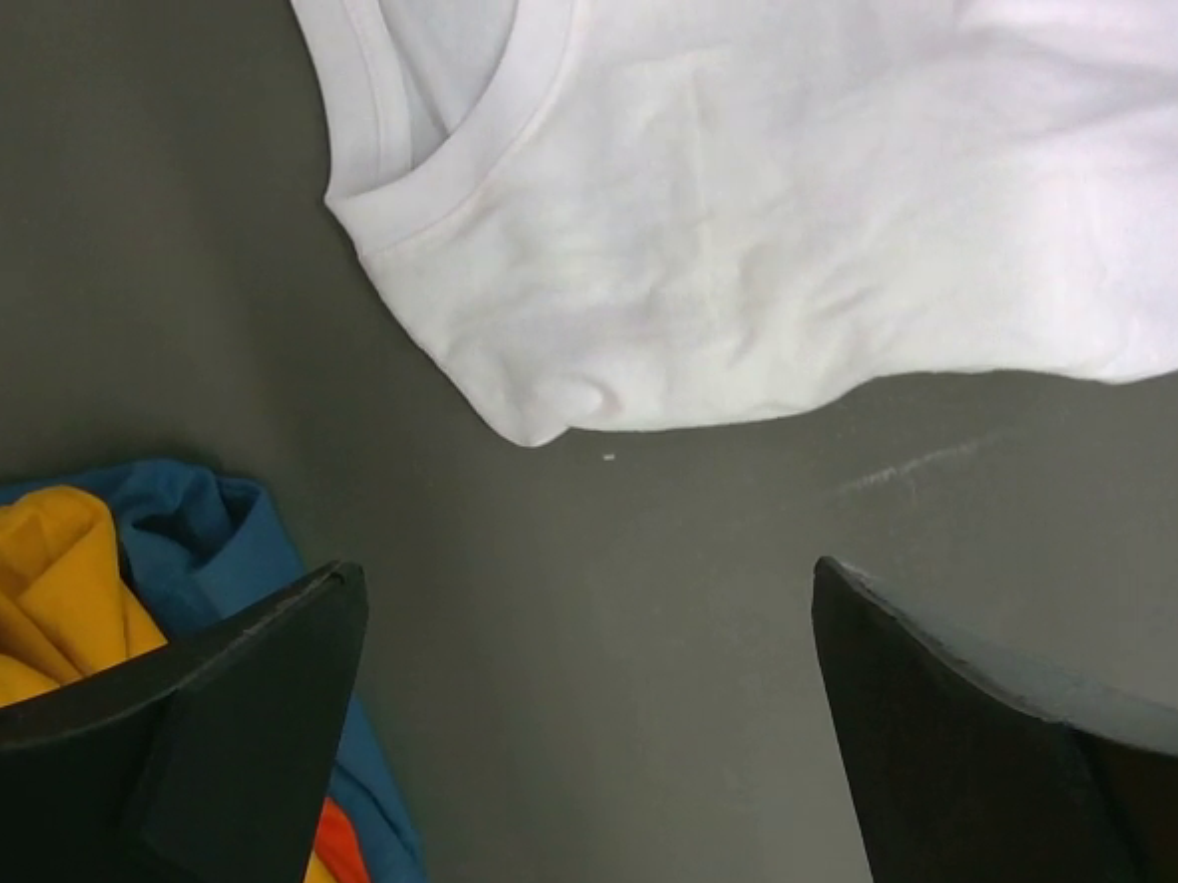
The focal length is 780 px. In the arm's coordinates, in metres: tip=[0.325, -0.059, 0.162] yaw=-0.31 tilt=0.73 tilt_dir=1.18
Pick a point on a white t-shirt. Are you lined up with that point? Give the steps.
White t-shirt: at (696, 210)
Spot straight below the gripper: (565, 476)
Error right in the image ≈ 0.047 m
Error up in the image ≈ 0.095 m
Image right, in the arm's axes = (cos(yaw), sin(yaw)) = (cos(-0.31), sin(-0.31)) = (0.952, -0.305)
Image up, in the arm's axes = (-sin(yaw), cos(yaw)) = (0.305, 0.952)
Move = error right × image right + error up × image up = 0.047 × (0.952, -0.305) + 0.095 × (0.305, 0.952) = (0.074, 0.076) m
Target = tip + move = (0.325, -0.059) + (0.074, 0.076) = (0.399, 0.017) m
Length of the move = √(0.074² + 0.076²) = 0.106 m
Lined up (within 0.02 m)? 0.106 ≥ 0.02, so no
